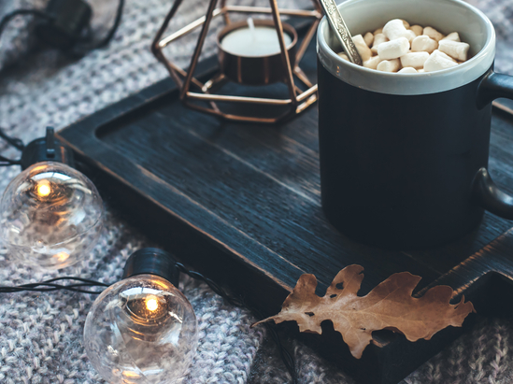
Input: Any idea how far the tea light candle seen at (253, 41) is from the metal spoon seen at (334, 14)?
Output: 11.8 centimetres
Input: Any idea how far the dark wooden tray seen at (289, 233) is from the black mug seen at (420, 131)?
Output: 8.9 centimetres
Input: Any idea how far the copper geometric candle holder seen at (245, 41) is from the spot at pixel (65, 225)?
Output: 14.2 centimetres
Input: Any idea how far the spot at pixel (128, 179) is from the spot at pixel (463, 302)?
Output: 18.1 centimetres
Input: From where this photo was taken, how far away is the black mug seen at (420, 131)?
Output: 48.3 centimetres
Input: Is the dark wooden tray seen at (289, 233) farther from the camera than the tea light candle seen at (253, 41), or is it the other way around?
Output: the tea light candle
